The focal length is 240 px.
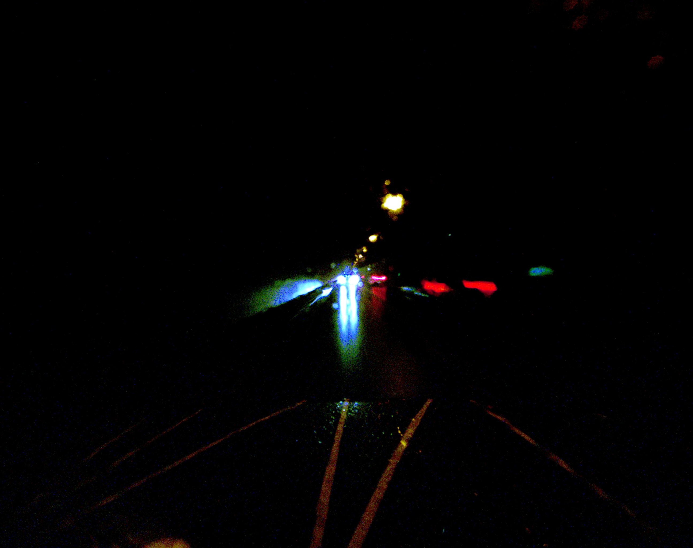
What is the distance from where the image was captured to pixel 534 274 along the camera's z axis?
30.0ft

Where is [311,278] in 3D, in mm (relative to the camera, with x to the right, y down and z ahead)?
(-3265, 145, 21977)

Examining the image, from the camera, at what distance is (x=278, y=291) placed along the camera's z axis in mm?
11535

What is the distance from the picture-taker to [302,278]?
1766cm

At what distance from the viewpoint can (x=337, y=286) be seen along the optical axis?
33.2 metres

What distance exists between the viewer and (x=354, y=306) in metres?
12.1

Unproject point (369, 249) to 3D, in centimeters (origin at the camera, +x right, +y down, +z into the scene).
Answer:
(315, -403, 3634)

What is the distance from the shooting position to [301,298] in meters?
15.8

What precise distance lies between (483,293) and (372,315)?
4.38 metres

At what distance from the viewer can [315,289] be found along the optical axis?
900 inches

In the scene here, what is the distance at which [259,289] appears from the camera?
366 inches

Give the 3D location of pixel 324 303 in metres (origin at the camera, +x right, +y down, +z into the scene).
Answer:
(-1.35, 1.58, 14.47)

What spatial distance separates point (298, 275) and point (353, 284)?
21703 mm

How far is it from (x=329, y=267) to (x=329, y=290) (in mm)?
17409

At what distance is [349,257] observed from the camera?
171 feet
